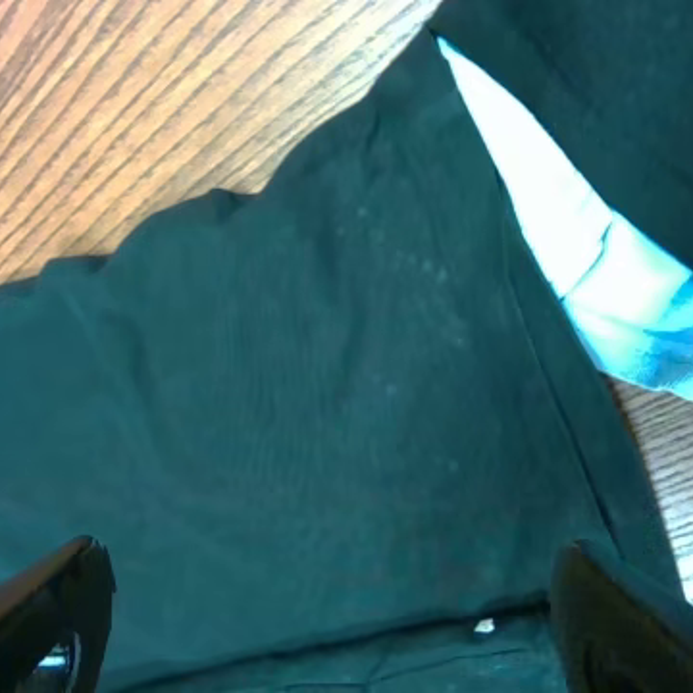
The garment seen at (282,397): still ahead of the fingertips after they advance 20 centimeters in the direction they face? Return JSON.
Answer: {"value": false}
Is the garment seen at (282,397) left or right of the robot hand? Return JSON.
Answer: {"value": "left"}
